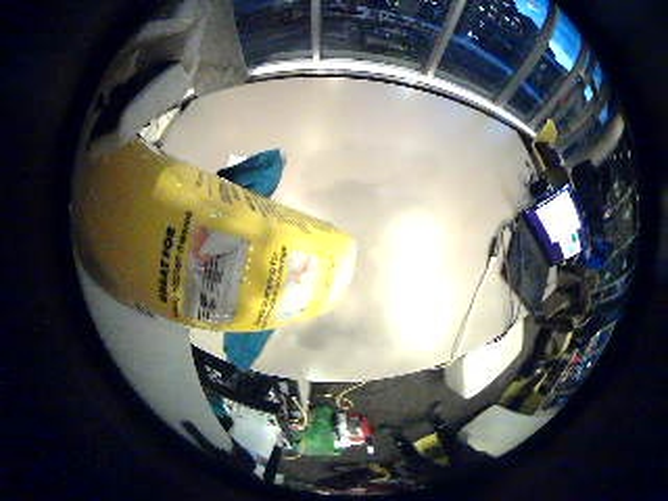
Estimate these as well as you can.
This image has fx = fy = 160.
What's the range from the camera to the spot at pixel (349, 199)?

34.7 centimetres.

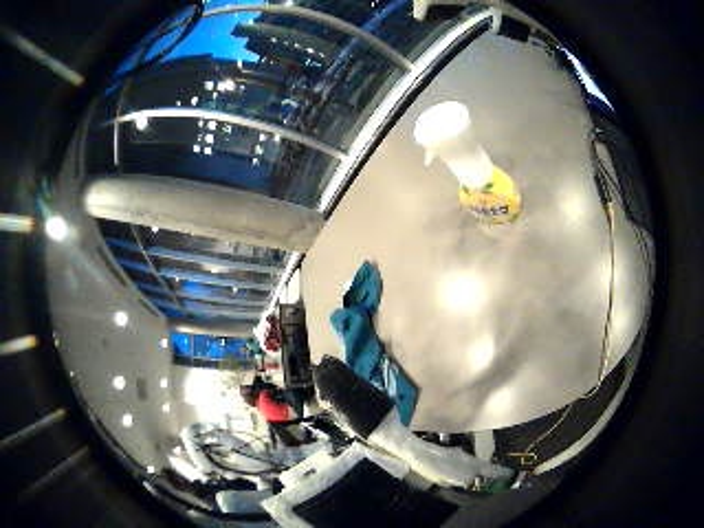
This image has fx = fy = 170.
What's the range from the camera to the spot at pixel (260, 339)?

164.5 centimetres.

